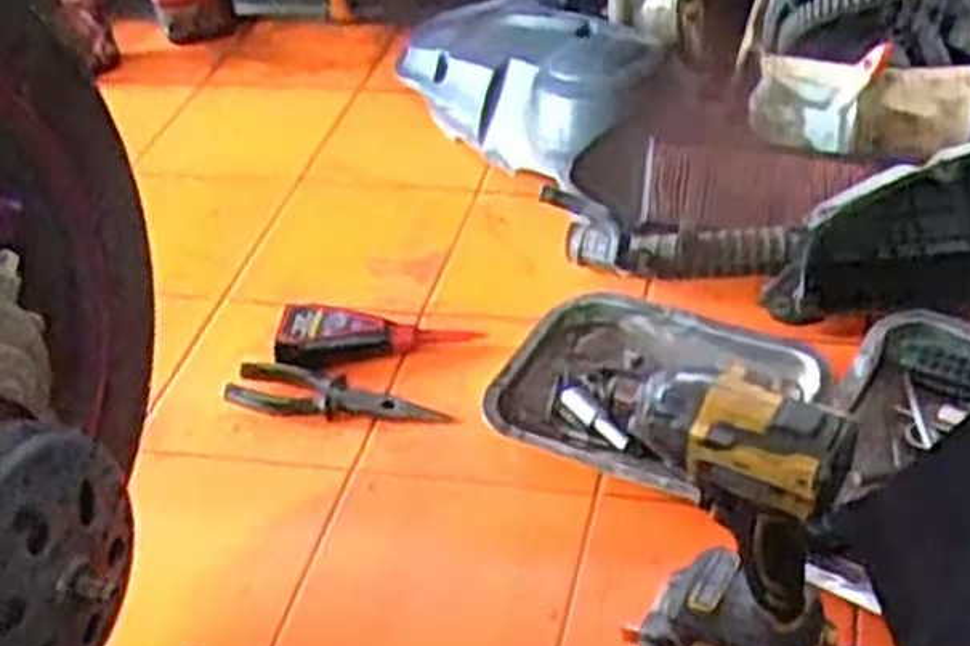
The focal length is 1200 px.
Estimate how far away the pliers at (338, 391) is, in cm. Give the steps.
Edge pixels: (230, 383), (452, 420)
Physical size across the view ≈ 19.1 cm
Size in pixels = √((452 - 230)² + (420 - 383)²) = 225 px
Distance = focal length × physical size / size in pixels = 1200 × 19.1 / 225 = 101.9 cm
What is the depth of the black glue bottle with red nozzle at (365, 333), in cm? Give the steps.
Edge pixels: (275, 336), (480, 336)
Physical size across the view ≈ 18.1 cm
Size in pixels = 480 - 275 = 205 px
Distance = focal length × physical size / size in pixels = 1200 × 18.1 / 205 = 106.0 cm
